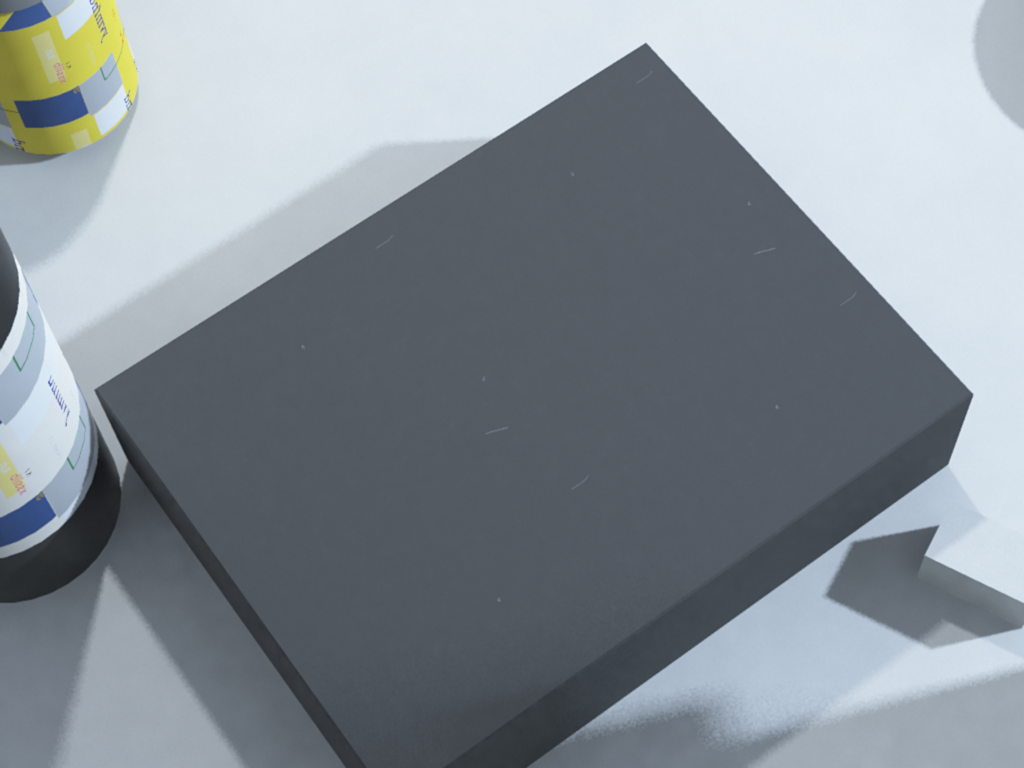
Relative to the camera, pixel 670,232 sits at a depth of 73.3 centimetres.
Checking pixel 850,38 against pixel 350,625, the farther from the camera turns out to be pixel 850,38.
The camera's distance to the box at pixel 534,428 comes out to 70.2 centimetres.
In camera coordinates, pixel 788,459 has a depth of 69.3 centimetres.
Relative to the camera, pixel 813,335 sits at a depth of 71.3 centimetres.
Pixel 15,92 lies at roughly 78.1 centimetres from the camera.
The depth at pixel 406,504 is 69.1 centimetres.
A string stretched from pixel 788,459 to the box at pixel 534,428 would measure 8.4 centimetres.
